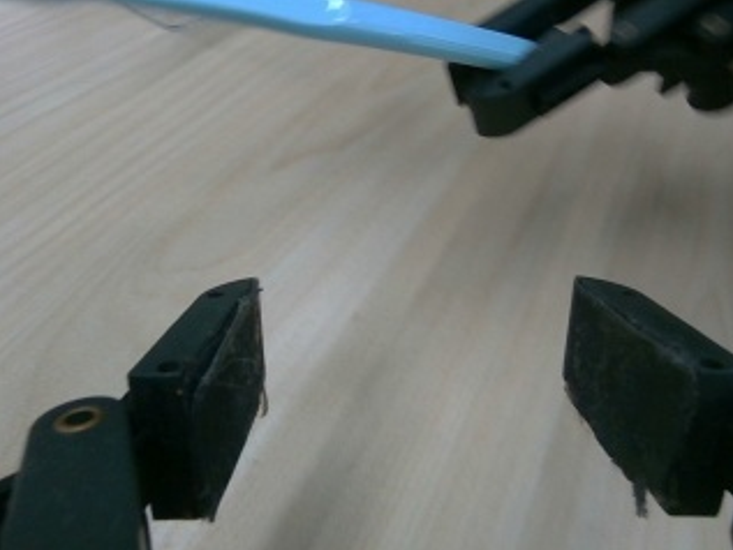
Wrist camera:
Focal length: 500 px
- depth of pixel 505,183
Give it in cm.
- 24.8 centimeters
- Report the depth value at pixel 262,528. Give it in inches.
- 5.5 inches
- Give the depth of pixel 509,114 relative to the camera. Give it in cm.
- 15.5 centimeters
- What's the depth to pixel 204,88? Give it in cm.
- 25.7 centimeters
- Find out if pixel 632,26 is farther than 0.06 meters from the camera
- Yep
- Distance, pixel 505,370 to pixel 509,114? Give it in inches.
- 3.5 inches
